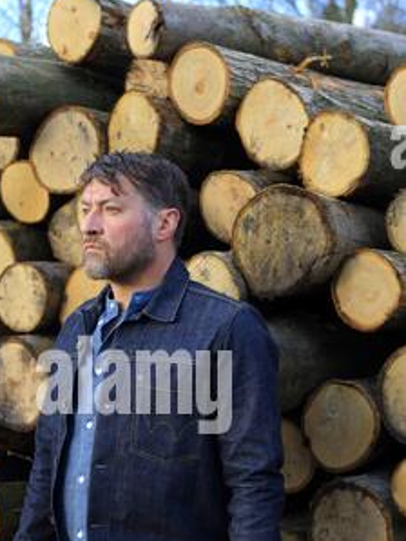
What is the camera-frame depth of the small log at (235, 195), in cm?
317.5
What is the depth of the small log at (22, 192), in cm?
368.4
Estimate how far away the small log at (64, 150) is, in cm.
346.3
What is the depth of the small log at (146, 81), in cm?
349.6
